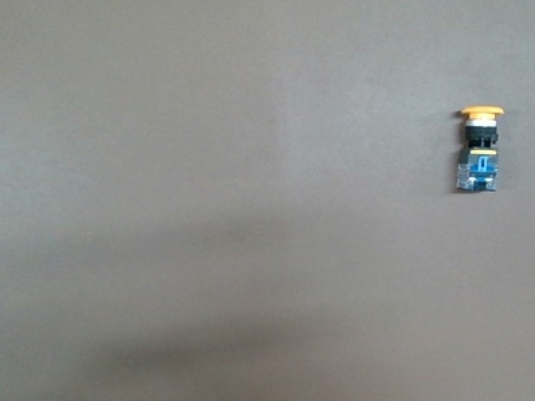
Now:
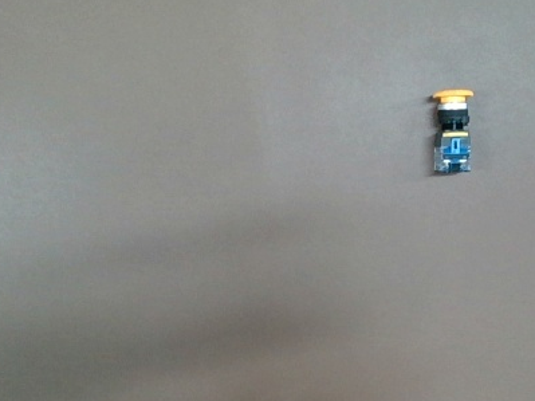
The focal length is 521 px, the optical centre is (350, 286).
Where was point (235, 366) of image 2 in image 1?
[236, 380]
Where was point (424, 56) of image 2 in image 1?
[454, 70]
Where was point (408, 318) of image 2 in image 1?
[420, 338]
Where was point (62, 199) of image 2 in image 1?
[64, 194]
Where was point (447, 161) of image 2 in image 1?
[472, 179]
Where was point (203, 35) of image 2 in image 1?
[227, 32]
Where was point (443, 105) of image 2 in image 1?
[471, 121]
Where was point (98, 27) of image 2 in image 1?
[116, 16]
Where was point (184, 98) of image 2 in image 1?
[202, 96]
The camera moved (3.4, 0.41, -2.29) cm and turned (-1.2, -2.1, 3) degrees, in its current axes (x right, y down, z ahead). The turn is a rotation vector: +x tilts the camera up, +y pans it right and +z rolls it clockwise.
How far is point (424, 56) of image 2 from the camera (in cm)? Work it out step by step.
Same point in image 1: (454, 70)
Lens distortion: small
Without the rotation = (454, 70) rotated by (1.2, 2.1, -3) degrees = (463, 50)
Parallax in x = 463 - 424 = 39 px
Pixels from centre = 463 - 350 = 113 px
Depth = (focal length * move right - pixels from centre * move ahead) / parallax = (521 * 3.4 - 113 * (-2.29)) / 39 = (1771.4 - (-258.77)) / 39 = 2030.17 / 39 = 52.1 cm
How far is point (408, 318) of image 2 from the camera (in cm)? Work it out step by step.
Same point in image 1: (420, 338)
Lens distortion: small
Without the rotation = (420, 338) rotated by (1.2, 2.1, -3) degrees = (442, 323)
Parallax in x = 442 - 408 = 34 px
Pixels from centre = 442 - 350 = 92 px
Depth = (focal length * move right - pixels from centre * move ahead) / parallax = (521 * 3.4 - 92 * (-2.29)) / 34 = (1771.4 - (-210.68)) / 34 = 1982.08 / 34 = 58.3 cm
